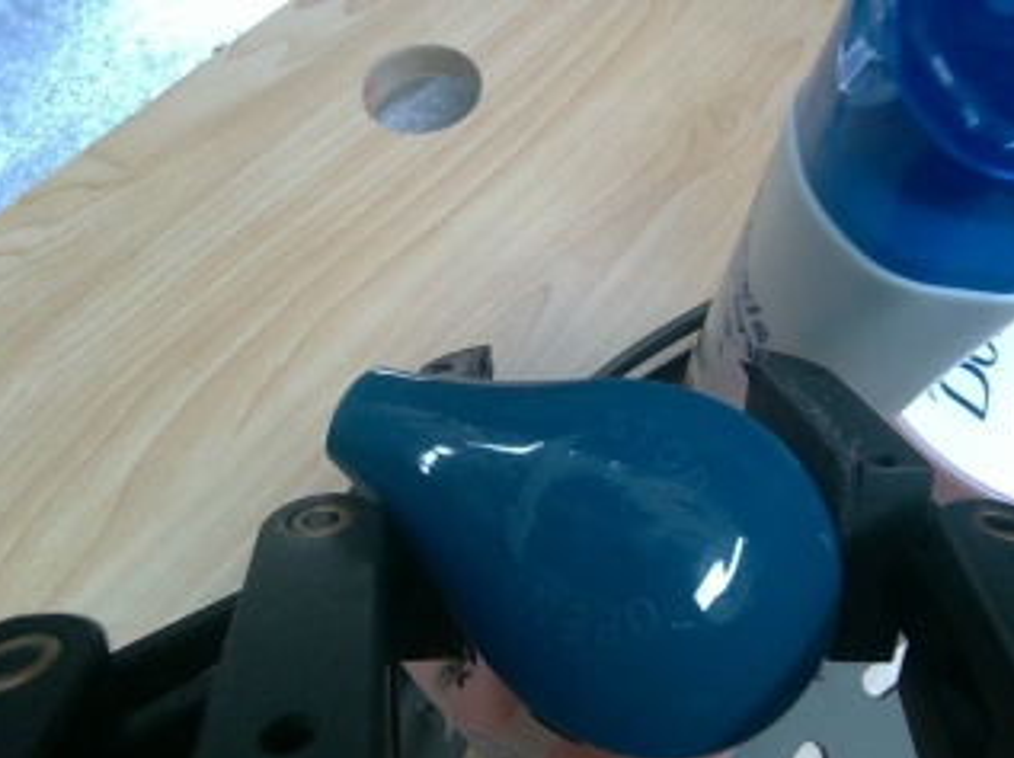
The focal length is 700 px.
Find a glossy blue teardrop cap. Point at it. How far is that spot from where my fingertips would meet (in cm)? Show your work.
Where the fingertips would meet: at (616, 430), depth ≈ 11.4 cm
Glossy blue teardrop cap: at (609, 519), depth ≈ 7.2 cm
Ahead = object depth − fingertip depth = 7.2 − 11.4 = -4.2 cm
Right of the fingertips ≈ -0.4 cm
Down from the fingertips ≈ 0.6 cm
Distance = √(ahead² + right² + down²) = √((-4.2)² + (-0.4)² + 0.6²) = 4.3 cm
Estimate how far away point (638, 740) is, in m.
0.071
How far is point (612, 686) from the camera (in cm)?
7.0
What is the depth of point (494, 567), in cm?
7.4
